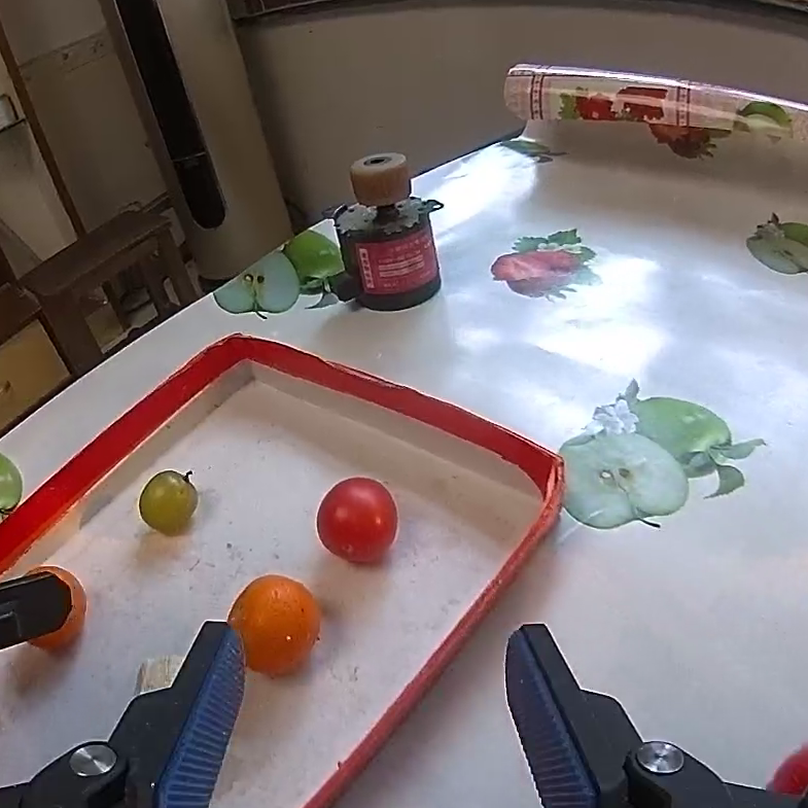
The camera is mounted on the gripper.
<question>Would a 2 centimetres slot accommodate the red tomato at 356,520 widthwise? (Y/N)</question>
<answer>N</answer>
<question>How far would I have to move to get from the red-rimmed white tray at 265,422 to the red tomato at 356,520 in a straight line?</question>
<answer>roughly 11.0 centimetres</answer>
<question>Who is nearer to the camera, the red-rimmed white tray or the red tomato at 356,520?</question>
<answer>the red tomato</answer>
